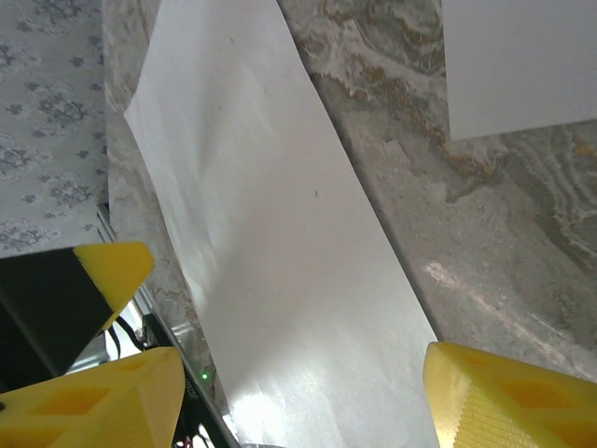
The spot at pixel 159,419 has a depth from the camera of 79mm.
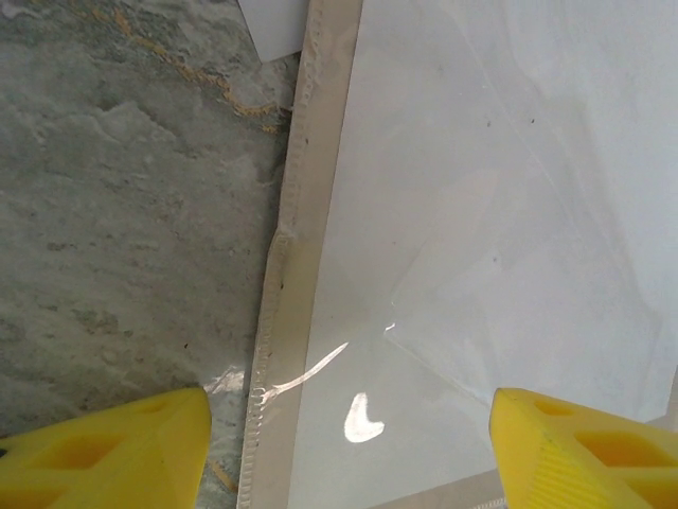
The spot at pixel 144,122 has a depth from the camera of 76mm.
